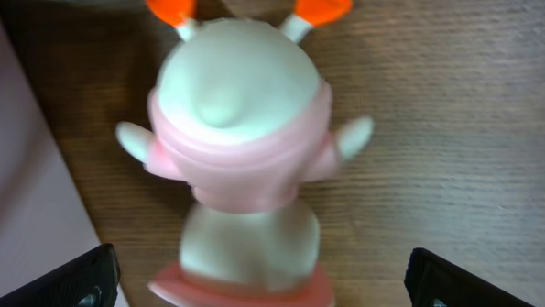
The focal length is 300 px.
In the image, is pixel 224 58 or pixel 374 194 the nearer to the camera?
pixel 224 58

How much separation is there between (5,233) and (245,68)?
0.107 meters

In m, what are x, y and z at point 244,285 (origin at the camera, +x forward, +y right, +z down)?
(0.088, -0.008, 0.039)

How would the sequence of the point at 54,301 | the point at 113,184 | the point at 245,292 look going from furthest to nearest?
the point at 113,184, the point at 245,292, the point at 54,301

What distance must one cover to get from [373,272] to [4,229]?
0.155 m

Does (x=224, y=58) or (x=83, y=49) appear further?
(x=83, y=49)

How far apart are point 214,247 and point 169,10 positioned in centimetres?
7.6

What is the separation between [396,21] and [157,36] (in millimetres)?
84

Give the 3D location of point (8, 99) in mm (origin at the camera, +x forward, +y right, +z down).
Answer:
(109, -100, -20)

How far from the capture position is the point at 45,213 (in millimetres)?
121

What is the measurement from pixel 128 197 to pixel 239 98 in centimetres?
9.8

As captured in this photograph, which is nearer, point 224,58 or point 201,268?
point 224,58

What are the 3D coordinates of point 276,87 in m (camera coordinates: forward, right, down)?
(0.070, 0.001, -0.016)

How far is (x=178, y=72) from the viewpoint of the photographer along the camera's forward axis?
7.3cm

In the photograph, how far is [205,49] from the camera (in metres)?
0.073

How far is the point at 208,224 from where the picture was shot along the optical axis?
3.78 inches

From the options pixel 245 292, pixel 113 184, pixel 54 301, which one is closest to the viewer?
pixel 54 301

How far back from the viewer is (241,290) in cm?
8.8

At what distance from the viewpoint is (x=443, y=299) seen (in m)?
0.077

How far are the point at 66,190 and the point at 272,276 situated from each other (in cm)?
10.5

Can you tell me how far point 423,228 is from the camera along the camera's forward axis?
0.135 meters

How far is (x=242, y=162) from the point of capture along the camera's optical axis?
7.4 centimetres

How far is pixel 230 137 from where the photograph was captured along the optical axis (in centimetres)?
7.0
